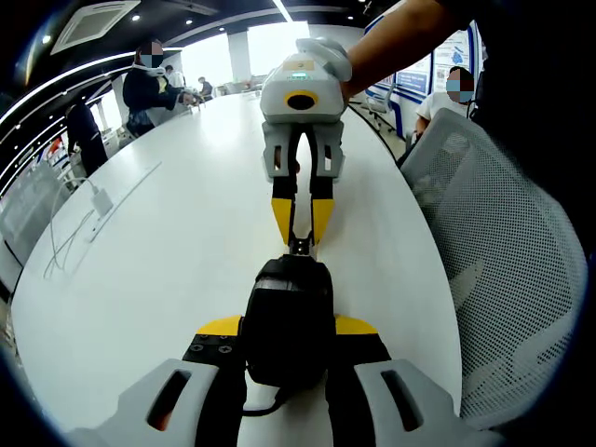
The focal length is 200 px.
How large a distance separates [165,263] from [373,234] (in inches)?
10.31

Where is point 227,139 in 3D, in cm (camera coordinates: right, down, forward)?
(-18.8, -24.6, 49.6)

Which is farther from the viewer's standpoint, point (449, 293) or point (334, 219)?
point (334, 219)

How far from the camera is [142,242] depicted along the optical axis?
0.229 m

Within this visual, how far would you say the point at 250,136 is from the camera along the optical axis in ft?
1.619

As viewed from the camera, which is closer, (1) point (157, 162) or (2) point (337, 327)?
(2) point (337, 327)

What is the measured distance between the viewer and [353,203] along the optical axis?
0.888 ft

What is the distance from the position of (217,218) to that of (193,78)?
6091mm

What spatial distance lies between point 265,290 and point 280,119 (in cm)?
16.1

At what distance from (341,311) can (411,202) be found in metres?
0.211

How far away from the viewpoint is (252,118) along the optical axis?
65.9cm

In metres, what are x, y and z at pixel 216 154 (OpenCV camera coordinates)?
(-0.186, -0.174, 0.424)

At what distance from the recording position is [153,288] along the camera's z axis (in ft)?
0.586

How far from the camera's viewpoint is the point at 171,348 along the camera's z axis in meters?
0.133

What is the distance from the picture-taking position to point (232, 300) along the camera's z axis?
0.572 feet

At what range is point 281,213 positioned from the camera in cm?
19.8
